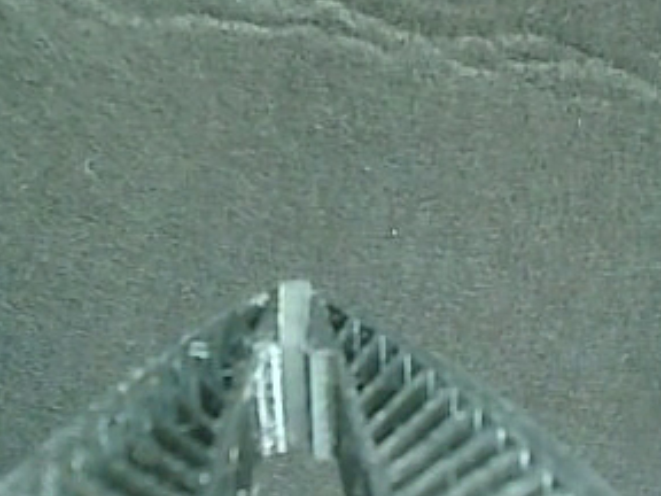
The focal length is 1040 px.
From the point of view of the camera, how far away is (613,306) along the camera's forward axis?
9.30 inches

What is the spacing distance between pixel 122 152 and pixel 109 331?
43 millimetres

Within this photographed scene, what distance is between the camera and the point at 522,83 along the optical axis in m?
0.212

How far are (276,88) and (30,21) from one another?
0.162ft

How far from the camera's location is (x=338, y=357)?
12.0 cm

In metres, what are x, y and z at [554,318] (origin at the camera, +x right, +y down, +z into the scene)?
(0.051, 0.016, 0.237)

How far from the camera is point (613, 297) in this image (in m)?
0.235

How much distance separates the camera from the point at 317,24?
0.677ft

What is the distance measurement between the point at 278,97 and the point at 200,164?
0.022 m

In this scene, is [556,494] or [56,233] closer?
[556,494]

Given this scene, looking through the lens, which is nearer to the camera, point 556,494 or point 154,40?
point 556,494

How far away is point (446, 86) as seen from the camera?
212 mm

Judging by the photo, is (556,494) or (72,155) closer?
(556,494)

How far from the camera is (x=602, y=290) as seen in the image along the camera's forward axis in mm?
234

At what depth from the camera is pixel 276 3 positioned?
20.5 centimetres

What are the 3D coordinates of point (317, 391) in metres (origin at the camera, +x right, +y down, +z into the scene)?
(-0.001, 0.017, 0.124)

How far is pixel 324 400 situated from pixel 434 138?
0.345ft

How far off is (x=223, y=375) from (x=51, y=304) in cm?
12.8

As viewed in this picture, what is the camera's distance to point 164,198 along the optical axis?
0.223m

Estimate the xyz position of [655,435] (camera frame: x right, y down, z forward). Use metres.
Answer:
(0.079, 0.045, 0.252)

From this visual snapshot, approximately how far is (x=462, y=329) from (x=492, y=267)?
1.7cm
